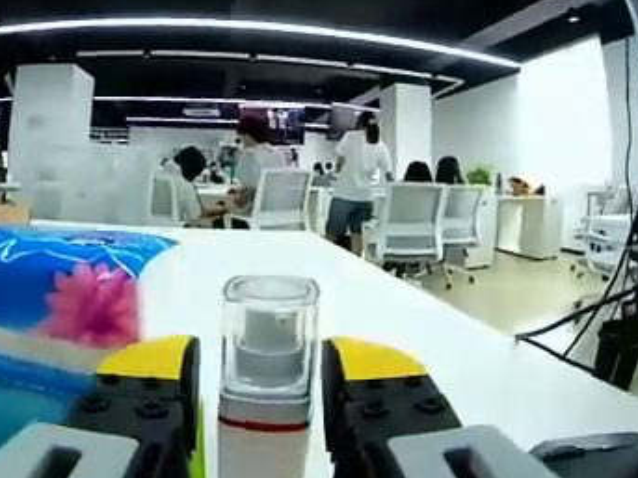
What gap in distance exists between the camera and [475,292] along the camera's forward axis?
314.7 cm

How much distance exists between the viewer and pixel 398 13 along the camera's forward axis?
12.023 feet

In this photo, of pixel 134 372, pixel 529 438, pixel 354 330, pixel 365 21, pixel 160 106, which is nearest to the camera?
pixel 134 372

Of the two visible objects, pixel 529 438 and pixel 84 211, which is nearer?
pixel 529 438

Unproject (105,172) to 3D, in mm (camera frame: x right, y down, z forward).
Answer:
(-654, -190, 1062)

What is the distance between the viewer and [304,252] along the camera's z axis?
2.696 feet

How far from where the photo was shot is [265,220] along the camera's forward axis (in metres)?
2.67

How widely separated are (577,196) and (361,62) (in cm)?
327.6

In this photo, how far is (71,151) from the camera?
1.04 m

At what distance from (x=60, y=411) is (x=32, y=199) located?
3.883 ft

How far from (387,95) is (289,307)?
18.344 feet

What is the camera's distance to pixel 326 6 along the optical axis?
137.13 inches

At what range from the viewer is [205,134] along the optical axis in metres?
4.48

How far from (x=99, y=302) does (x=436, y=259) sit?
2.92m

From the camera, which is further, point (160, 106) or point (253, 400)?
point (160, 106)

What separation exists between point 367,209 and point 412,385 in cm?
324.9

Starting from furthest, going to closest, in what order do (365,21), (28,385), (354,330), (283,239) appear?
(365,21) > (283,239) > (354,330) > (28,385)

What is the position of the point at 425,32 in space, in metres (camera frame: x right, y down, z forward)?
(1.381, -2.394, 4.145)

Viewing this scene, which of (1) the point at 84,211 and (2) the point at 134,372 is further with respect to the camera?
(1) the point at 84,211

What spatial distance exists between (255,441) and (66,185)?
1.21 metres

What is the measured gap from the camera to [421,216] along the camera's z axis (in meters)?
2.78

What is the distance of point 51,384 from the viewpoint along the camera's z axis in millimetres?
107

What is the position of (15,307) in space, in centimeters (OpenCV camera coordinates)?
(-9.8, 2.9, 10.1)
